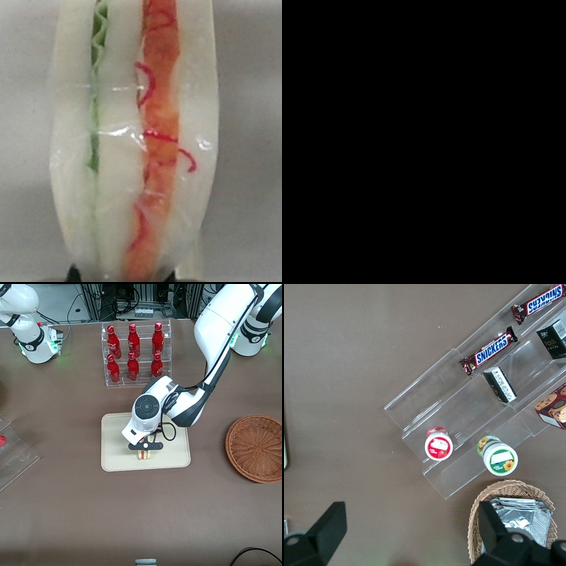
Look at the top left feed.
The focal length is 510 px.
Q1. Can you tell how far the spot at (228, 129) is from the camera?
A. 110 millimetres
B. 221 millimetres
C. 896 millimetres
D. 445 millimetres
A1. B

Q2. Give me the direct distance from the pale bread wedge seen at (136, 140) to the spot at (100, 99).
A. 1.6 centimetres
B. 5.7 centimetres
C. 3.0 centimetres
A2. A

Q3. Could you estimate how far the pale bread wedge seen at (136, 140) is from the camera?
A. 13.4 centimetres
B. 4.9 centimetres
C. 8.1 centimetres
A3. A

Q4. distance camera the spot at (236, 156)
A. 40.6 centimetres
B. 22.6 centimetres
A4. B

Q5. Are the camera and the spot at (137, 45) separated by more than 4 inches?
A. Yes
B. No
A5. A

